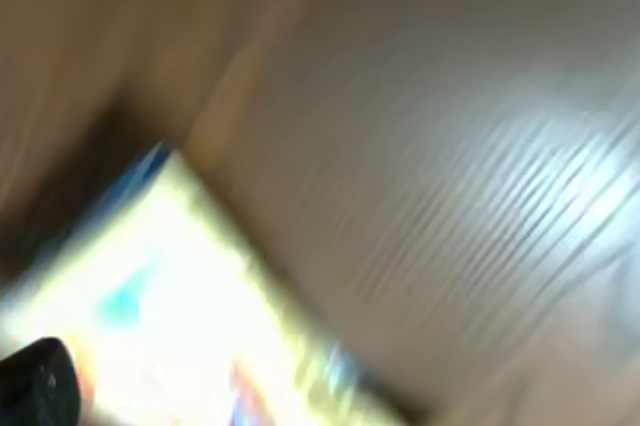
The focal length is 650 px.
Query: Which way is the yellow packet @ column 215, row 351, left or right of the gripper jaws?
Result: left
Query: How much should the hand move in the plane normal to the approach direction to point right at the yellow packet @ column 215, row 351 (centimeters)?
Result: left by 7.4 centimeters and down by 12.0 centimeters
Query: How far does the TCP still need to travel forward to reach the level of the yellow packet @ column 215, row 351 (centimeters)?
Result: 14.0 centimeters
